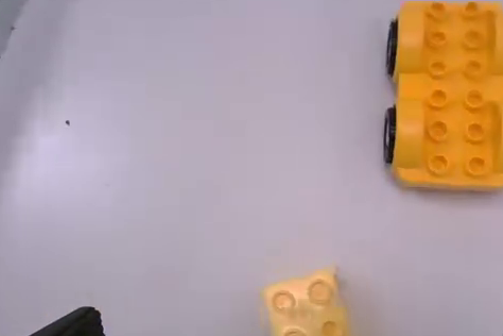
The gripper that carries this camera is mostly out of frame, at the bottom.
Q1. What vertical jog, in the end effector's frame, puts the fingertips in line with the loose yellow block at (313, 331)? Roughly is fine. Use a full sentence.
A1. The end-effector-frame vertical offset from the gripper line to the loose yellow block at (313, 331) comes out to 6 cm down.

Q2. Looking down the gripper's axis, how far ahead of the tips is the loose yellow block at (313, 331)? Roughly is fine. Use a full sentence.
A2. Along the gripper's pointing direction, the loose yellow block at (313, 331) lies ahead of the fingertips by 5 cm.

